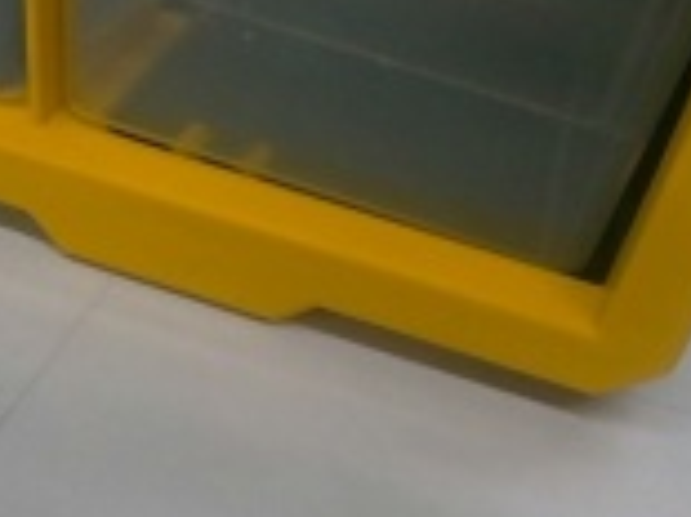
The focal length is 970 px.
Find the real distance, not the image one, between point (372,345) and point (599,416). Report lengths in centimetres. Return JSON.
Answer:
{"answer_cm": 5.0}
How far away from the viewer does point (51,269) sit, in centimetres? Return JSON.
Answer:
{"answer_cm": 20.7}
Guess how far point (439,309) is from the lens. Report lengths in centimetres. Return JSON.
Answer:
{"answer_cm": 19.0}
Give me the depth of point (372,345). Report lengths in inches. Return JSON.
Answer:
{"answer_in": 8.1}
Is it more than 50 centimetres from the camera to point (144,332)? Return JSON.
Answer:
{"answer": false}
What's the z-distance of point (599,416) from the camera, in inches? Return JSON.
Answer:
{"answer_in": 7.9}
